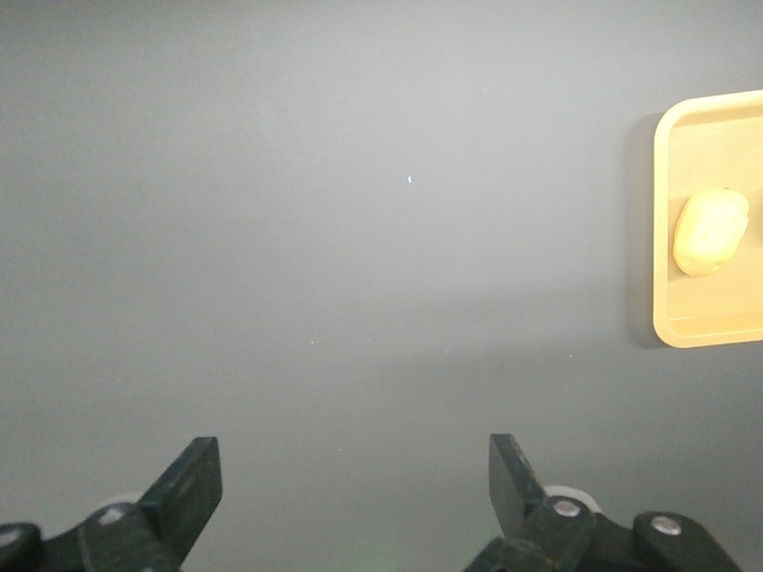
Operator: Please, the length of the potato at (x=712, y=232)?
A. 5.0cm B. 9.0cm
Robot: B
